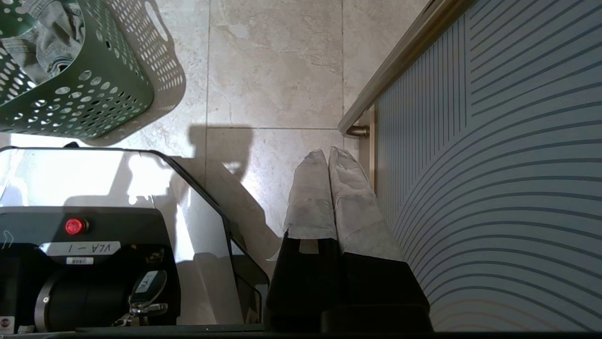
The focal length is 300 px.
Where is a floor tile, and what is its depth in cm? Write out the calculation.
Location: (276, 38)
Edges: (209, 64), (341, 64)
Size in the image = 341 − 209 = 132 px
Actual size ≈ 32.2 cm
Depth = focal length × actual size ÷ size in the image = 300 × 32.2 ÷ 132 = 73.2 cm
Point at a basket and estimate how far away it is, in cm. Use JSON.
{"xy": [97, 95], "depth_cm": 51.7}
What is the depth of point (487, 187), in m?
0.273
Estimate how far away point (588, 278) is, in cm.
18.2
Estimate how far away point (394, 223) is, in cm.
51.1
